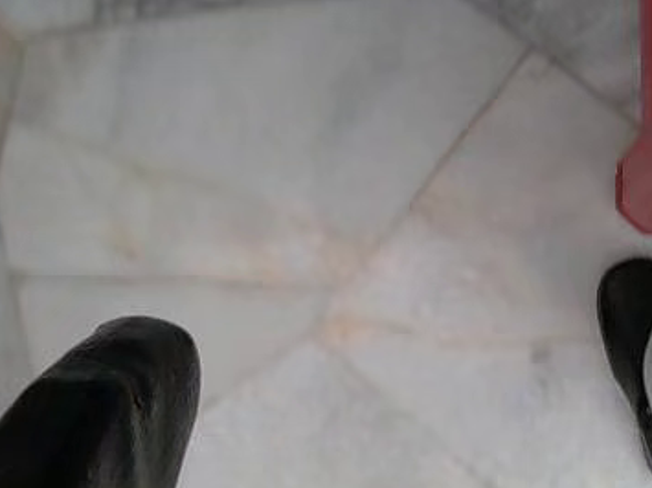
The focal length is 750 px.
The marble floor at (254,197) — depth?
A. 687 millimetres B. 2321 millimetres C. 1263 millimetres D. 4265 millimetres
A
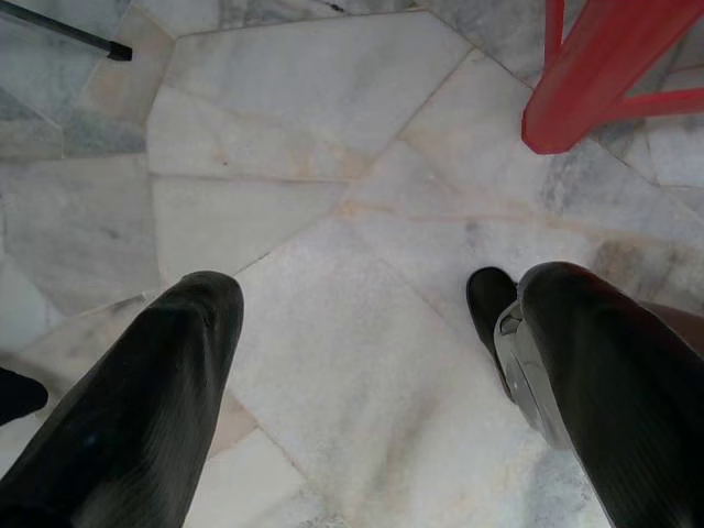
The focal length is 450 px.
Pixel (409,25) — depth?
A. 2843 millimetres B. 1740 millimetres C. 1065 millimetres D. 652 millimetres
D
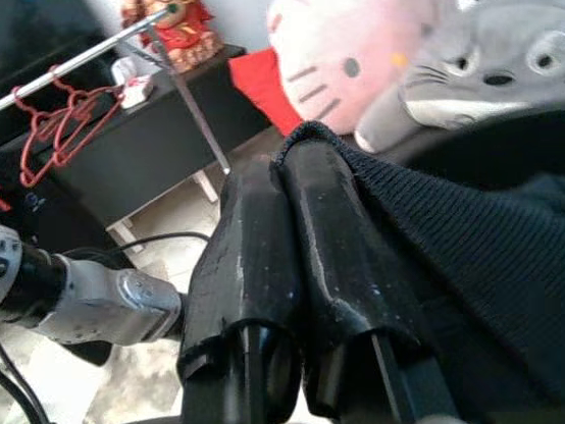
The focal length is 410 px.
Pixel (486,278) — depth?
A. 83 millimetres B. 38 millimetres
A
